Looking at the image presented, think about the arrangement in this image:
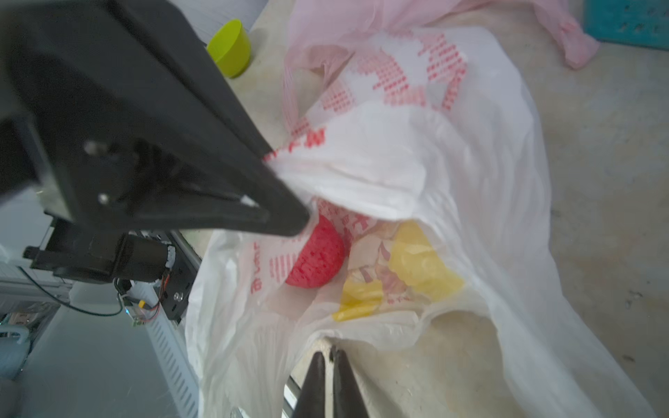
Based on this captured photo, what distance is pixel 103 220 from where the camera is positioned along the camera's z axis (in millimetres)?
81

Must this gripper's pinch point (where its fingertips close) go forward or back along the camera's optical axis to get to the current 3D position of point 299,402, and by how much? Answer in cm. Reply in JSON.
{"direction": "back", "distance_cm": 2.8}

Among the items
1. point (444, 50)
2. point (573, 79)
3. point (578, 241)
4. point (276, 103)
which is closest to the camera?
point (444, 50)

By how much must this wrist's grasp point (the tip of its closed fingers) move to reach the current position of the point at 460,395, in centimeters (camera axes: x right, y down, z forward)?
(9.3, 6.6, 7.2)

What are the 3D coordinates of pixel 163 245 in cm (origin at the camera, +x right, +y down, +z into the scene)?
(-25.8, 3.5, 36.3)

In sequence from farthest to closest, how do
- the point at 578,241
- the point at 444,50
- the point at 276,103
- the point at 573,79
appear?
the point at 276,103, the point at 573,79, the point at 578,241, the point at 444,50

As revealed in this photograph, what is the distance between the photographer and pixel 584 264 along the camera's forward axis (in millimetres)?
158

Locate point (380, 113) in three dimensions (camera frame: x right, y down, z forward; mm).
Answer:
(15, -30, 71)

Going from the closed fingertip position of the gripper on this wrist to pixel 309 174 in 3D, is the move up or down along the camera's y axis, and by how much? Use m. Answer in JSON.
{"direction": "up", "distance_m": 0.065}

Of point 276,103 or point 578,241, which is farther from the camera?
point 276,103

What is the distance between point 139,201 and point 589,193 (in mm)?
269

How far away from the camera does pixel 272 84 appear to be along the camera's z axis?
16.44 inches

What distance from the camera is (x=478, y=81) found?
0.092 meters

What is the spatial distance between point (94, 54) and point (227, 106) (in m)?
0.030

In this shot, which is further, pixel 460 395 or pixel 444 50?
pixel 460 395

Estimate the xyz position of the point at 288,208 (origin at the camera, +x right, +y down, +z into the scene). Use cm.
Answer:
(-1.5, -0.4, 8.6)

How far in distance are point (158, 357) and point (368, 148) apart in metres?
0.407

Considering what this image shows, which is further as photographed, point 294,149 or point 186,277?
point 186,277

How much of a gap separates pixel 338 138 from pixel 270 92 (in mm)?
403

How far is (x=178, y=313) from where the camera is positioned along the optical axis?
327 mm

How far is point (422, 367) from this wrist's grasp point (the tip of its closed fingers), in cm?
12.7

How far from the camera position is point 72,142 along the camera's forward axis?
0.061 m

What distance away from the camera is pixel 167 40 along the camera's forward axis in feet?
0.211

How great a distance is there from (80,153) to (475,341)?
0.755 feet

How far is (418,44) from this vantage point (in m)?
0.105

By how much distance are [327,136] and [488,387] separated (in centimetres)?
19.3

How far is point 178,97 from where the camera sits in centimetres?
6.1
